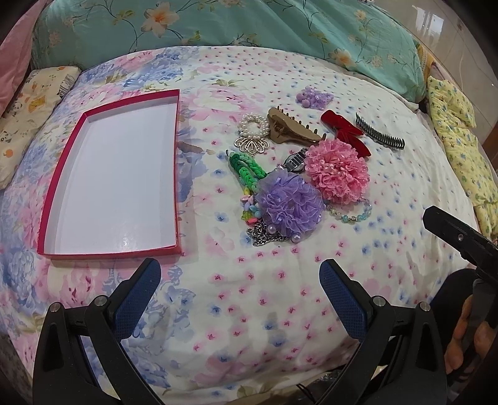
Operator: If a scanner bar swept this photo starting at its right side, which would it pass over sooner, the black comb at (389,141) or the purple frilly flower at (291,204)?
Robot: the black comb
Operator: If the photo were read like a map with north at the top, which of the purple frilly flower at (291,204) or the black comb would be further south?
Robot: the purple frilly flower
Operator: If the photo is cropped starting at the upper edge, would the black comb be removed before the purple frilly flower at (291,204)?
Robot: yes
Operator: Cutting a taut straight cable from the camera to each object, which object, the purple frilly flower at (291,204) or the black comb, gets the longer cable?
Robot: the black comb
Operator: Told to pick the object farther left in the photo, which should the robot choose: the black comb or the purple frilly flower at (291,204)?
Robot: the purple frilly flower
